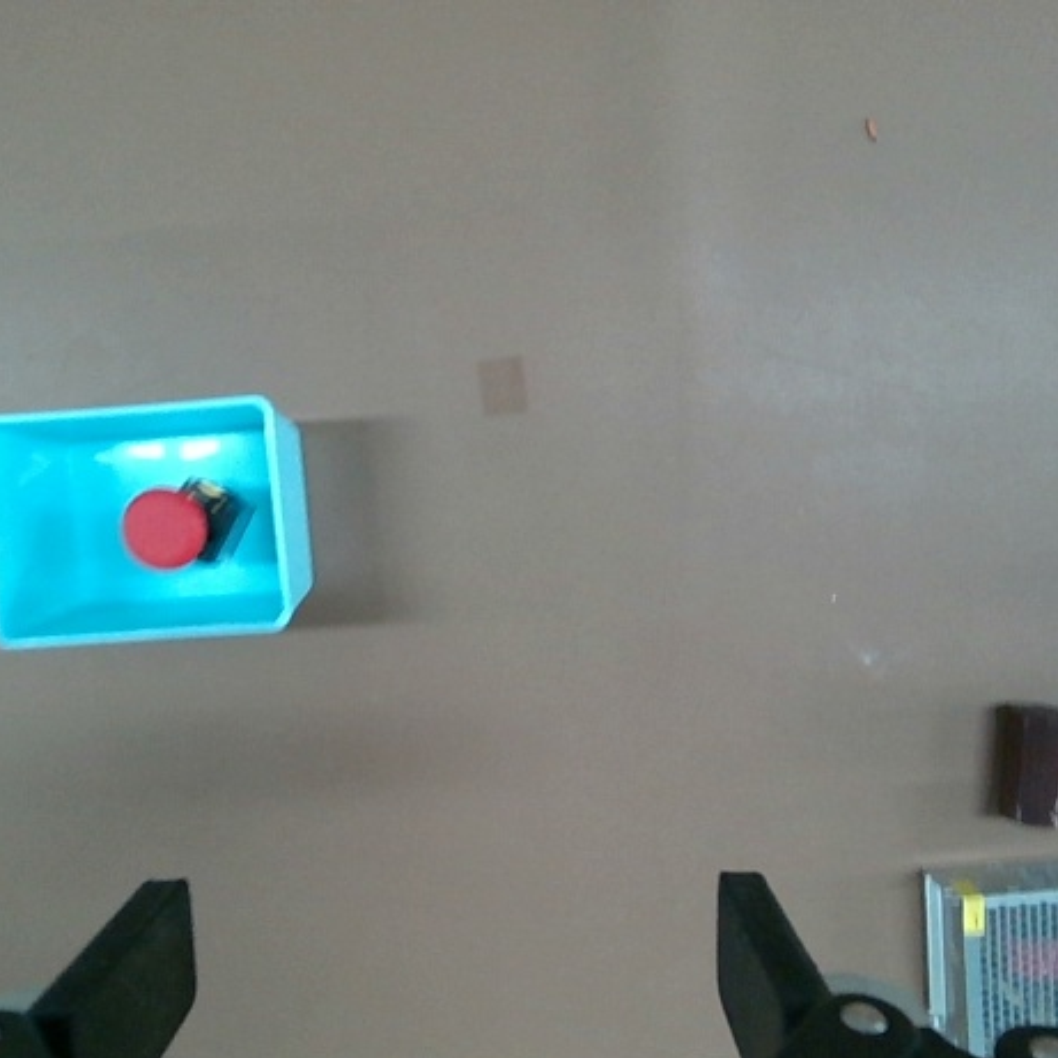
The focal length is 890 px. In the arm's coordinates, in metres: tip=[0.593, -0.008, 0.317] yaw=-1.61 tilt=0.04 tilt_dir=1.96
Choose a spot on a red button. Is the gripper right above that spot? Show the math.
Red button: pixel (166, 526)
Going straight down, the gripper lands at: (521, 614)
Offset right in the picture: about -0.155 m
Offset up in the picture: about 0.055 m
Picture right, in the arm's axes = (cos(yaw), sin(yaw)) = (cos(-1.61), sin(-1.61)) = (-0.039, -0.999)
Picture up, in the arm's axes = (-sin(yaw), cos(yaw)) = (0.999, -0.039)
Move = offset right * picture right + offset up * picture up = -0.155 * (-0.039, -0.999) + 0.055 * (0.999, -0.039) = (0.061, 0.153) m
Goal = tip + move = (0.593, -0.008) + (0.061, 0.153) = (0.654, 0.145) m
Length of the move = sqrt(0.061^2 + 0.153^2) = 0.165 m
Lined up (within 0.02 m)? 0.165 >= 0.02, so no
